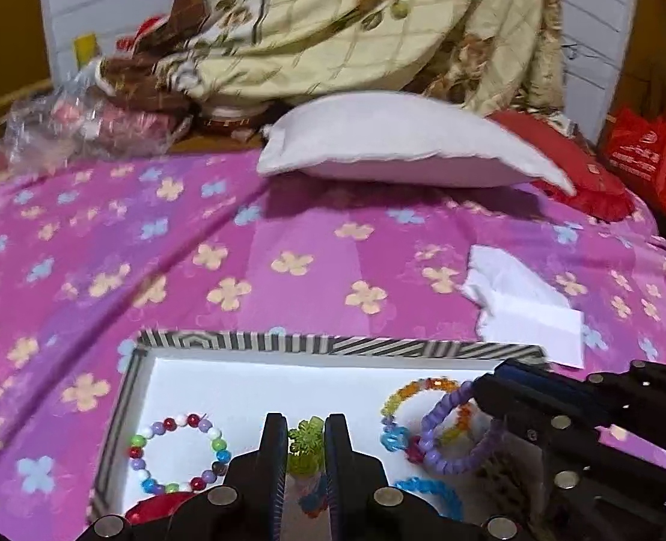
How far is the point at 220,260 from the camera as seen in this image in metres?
0.373

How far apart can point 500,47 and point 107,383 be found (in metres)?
1.015

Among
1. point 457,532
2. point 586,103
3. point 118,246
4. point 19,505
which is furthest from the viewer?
point 586,103

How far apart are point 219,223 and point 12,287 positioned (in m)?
0.273

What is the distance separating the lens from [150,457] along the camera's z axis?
21.0 centimetres

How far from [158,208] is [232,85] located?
1.132 feet

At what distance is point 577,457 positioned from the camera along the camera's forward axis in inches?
3.39

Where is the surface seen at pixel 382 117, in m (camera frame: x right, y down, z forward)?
(0.062, -0.189, 0.425)

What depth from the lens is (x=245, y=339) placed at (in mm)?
261

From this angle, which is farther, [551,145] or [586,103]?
[586,103]

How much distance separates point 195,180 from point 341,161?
9.25 inches

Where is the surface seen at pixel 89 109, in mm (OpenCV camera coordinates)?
(-503, -371, 613)

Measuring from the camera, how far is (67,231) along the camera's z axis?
401 mm

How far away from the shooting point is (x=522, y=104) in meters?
0.848

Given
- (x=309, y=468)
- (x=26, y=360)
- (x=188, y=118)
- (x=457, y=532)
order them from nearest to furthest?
(x=457, y=532), (x=309, y=468), (x=26, y=360), (x=188, y=118)

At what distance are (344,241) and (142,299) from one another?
0.728 ft

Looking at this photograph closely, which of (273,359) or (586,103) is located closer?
(273,359)

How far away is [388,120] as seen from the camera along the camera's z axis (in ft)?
1.387

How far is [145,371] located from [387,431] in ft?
0.626

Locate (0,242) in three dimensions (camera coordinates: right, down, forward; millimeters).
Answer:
(-471, -66, 372)

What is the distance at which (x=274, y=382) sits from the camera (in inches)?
10.55

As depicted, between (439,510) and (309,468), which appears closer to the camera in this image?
(309,468)

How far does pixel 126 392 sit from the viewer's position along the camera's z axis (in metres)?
0.220
